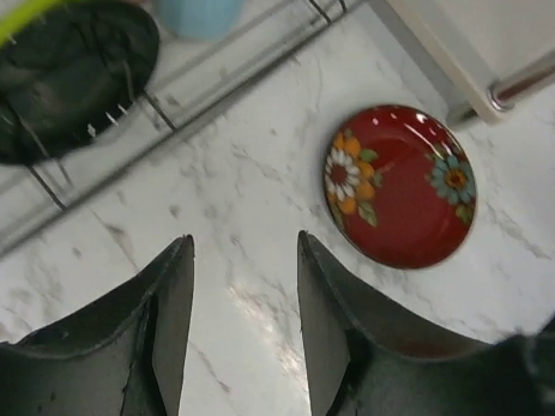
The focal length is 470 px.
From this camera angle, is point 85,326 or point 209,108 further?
point 209,108

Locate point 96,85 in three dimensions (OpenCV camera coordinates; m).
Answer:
(-0.130, -0.088, 0.328)

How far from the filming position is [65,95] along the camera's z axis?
31.3 centimetres

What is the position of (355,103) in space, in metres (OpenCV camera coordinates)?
(0.077, -0.104, 0.471)

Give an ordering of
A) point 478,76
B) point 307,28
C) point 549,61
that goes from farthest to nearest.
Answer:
1. point 307,28
2. point 478,76
3. point 549,61

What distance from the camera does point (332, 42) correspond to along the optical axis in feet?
1.567

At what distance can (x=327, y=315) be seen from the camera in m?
0.091

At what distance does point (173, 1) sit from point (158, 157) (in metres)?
0.130

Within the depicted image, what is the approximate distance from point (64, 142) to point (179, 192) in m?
0.105

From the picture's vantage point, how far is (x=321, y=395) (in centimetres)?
10.1

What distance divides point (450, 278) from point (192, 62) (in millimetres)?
319

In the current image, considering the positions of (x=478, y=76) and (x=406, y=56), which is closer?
(x=478, y=76)

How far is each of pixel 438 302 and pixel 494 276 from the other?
7.1 centimetres

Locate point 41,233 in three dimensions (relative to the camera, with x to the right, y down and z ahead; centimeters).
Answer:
(-18.9, 2.0, 36.6)

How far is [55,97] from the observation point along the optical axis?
0.308 meters

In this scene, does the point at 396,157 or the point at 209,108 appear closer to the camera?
the point at 209,108

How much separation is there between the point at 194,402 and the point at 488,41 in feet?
1.371

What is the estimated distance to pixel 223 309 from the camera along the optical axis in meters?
0.396

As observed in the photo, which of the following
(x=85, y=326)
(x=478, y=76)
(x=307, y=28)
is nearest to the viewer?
(x=85, y=326)

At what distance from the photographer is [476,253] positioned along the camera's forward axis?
47.6cm

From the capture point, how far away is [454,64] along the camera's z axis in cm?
43.3

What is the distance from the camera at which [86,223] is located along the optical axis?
1.239 feet

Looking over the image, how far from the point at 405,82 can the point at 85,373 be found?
0.491 m
